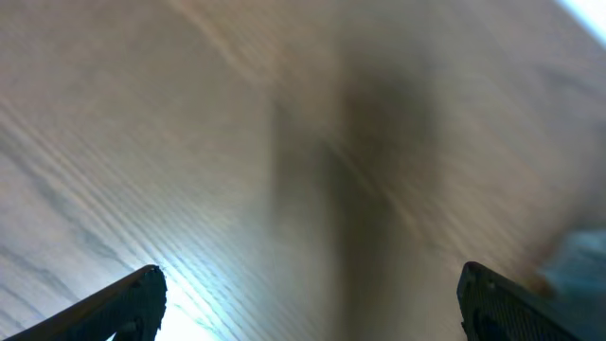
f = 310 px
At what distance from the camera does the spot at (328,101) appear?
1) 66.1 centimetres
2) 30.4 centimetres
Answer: 2) 30.4 centimetres
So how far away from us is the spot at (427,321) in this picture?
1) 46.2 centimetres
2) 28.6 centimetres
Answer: 2) 28.6 centimetres
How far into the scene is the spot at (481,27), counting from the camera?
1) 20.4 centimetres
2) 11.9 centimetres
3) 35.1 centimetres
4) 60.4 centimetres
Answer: 3) 35.1 centimetres
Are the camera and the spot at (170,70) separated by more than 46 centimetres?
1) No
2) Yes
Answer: 1) No
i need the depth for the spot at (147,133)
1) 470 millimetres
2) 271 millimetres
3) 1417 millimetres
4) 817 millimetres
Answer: 2) 271 millimetres
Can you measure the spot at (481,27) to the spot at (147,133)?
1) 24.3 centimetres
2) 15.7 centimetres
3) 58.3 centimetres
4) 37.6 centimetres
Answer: 4) 37.6 centimetres
